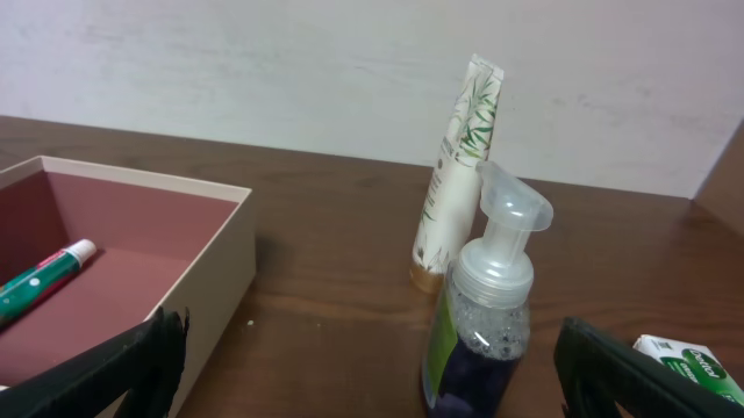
1. If the items were numbered upward starting from the bottom of the picture, which of the green packet at x=688, y=358 or the white leaf-printed tube gets the smaller number?
(1) the green packet (2) the white leaf-printed tube
(1) the green packet
2. To swap the places of the white leaf-printed tube and the green packet at x=688, y=358, which way in the image must the white leaf-printed tube move, left or right?
(1) left (2) right
(2) right
3. Horizontally in the camera view, the space between the white leaf-printed tube and the green packet at x=688, y=358 lies on which side of the white leaf-printed tube, left or right?
(1) right (2) left
(1) right
4. In a Cartesian frame with y pointing up over the image, would subtracting the y of the green packet at x=688, y=358 from the y of the white leaf-printed tube give a positive or negative number?
(1) negative (2) positive
(2) positive
